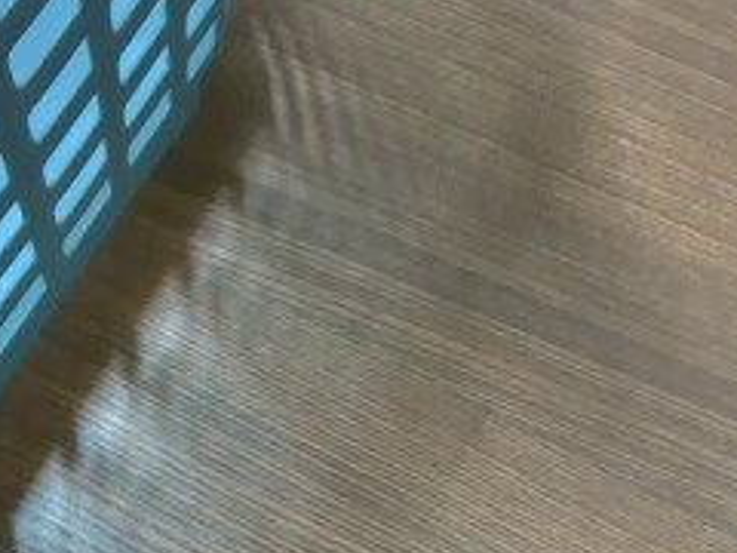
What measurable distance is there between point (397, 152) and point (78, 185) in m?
0.139

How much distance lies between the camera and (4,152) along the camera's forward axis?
9.26 inches

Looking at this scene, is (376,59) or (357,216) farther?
(376,59)

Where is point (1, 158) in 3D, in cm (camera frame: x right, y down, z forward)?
(-8.3, -2.6, 23.5)

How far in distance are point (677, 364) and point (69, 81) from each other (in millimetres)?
226

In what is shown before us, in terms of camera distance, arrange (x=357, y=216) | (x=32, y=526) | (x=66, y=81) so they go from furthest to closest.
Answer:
(x=357, y=216) > (x=32, y=526) > (x=66, y=81)

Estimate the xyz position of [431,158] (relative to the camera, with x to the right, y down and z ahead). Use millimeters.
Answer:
(25, -45, 388)

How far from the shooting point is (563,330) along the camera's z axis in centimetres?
36.0

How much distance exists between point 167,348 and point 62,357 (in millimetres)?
35

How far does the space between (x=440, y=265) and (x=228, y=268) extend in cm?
7.6

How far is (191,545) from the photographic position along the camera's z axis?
31.9 cm

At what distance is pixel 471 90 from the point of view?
403mm

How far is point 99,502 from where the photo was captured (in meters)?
0.324

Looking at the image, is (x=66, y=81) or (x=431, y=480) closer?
(x=66, y=81)

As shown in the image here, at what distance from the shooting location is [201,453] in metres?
0.333

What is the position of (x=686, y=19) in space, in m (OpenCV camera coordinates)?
(0.135, -0.108, 0.425)

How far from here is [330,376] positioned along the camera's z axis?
34.7 cm

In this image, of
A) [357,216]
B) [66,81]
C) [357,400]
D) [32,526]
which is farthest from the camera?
[357,216]

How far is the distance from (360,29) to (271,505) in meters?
0.197

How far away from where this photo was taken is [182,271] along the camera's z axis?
361 mm

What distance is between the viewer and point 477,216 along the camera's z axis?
378 millimetres

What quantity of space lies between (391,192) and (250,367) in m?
0.087

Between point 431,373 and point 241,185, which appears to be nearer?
point 431,373
